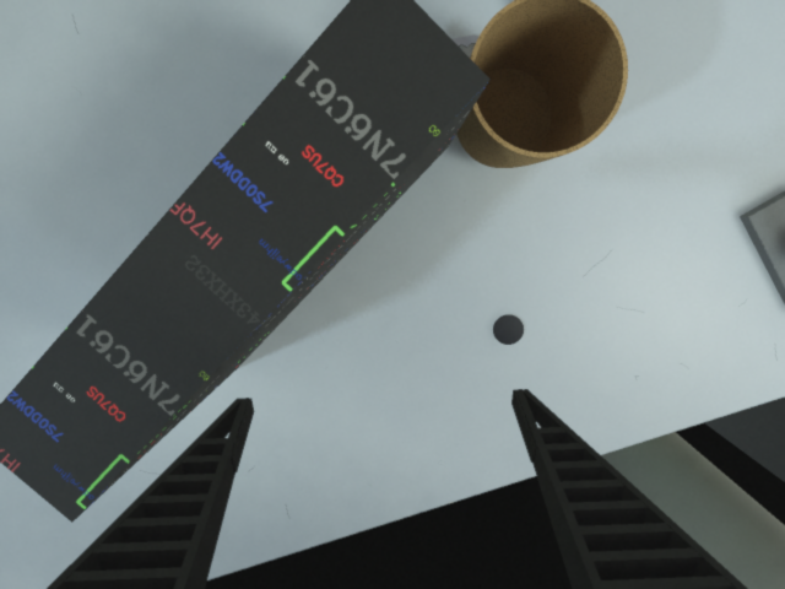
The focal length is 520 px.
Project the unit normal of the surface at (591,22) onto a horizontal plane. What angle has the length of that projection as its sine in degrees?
90 deg.
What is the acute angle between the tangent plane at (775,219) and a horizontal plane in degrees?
0 deg.
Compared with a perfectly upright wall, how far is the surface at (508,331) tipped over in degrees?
90 deg.
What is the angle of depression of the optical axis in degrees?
80 deg.
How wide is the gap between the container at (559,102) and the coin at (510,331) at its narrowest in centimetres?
9.7 centimeters.
